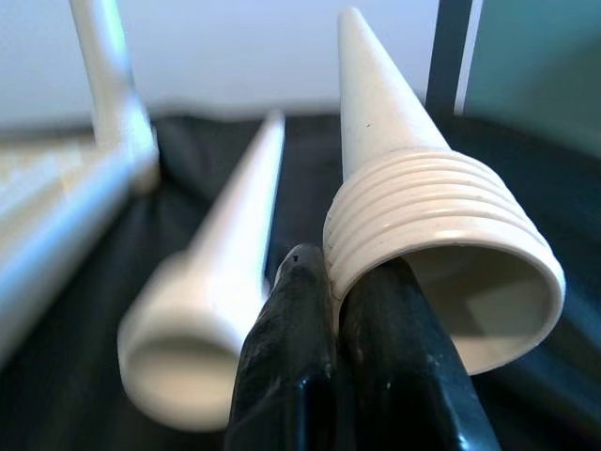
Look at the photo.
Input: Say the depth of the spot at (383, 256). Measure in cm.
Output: 6.7 cm.
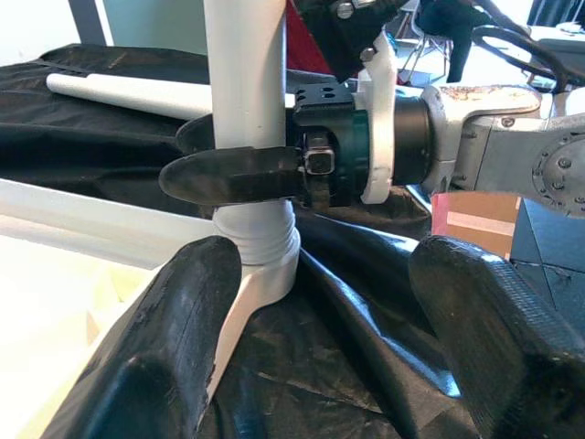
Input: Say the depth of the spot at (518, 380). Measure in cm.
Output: 6.0 cm.
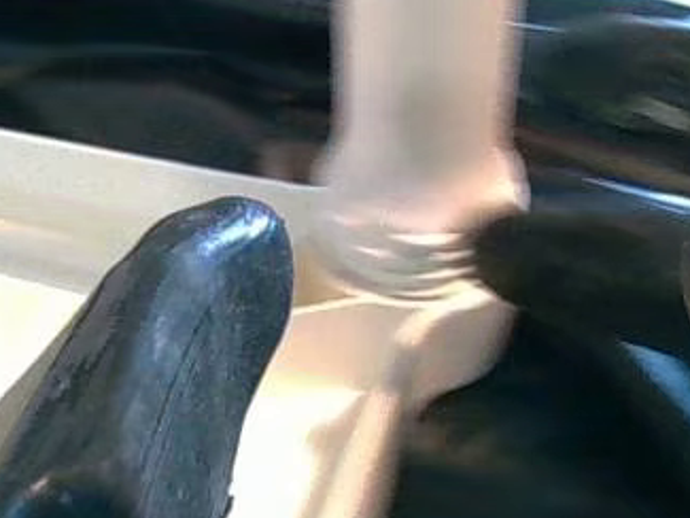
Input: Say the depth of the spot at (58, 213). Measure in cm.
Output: 23.2 cm.
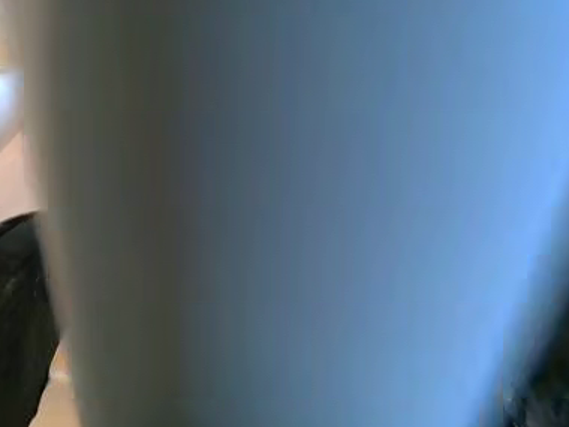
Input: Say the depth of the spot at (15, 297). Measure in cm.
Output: 6.7 cm.
